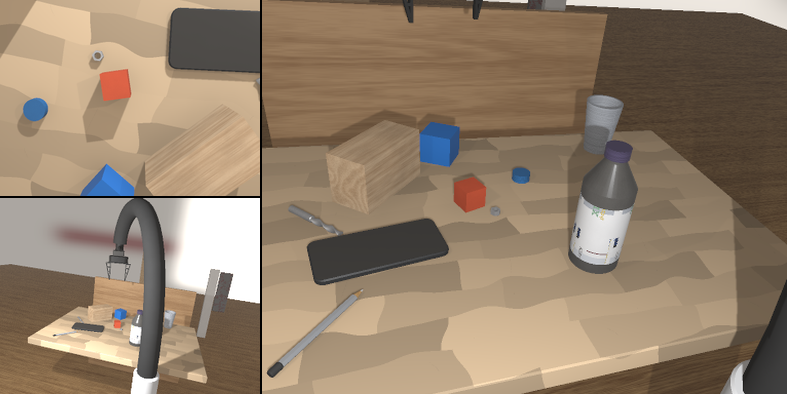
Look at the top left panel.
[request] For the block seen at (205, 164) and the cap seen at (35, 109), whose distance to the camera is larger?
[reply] cap
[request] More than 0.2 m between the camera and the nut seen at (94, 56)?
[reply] Yes
